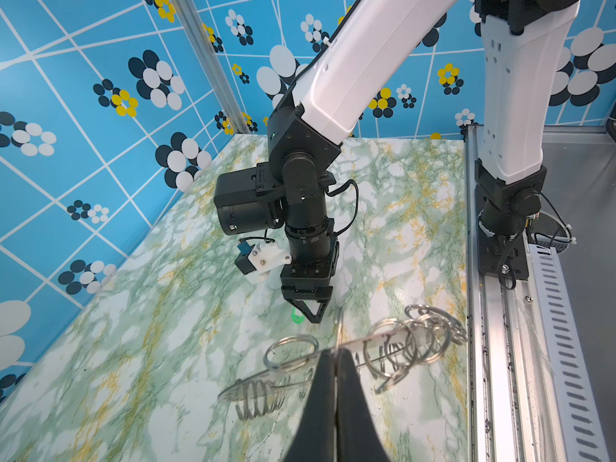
What's the depth to point (x=487, y=23)? Report lengths in mm. -> 231
Depth reading at point (x=354, y=369)? Report lengths in mm. -> 83
If I'm looking through this camera, how far away is point (x=596, y=220)? Report lengths in mm. -> 409
How far is point (x=596, y=220) located from point (x=71, y=262)? Report lengths in mm. -> 982
Distance of point (x=71, y=262) from the lens? Report lengths in mm. -> 555
Distance of point (x=566, y=97) from the lens? Report lengths in mm. -> 514
Not the pixel distance, the real one: how far is point (x=78, y=145) from point (x=354, y=369)? Report lengths in mm. -> 674
What distance is point (x=39, y=195) from the camera at? Report lengths in mm. -> 498
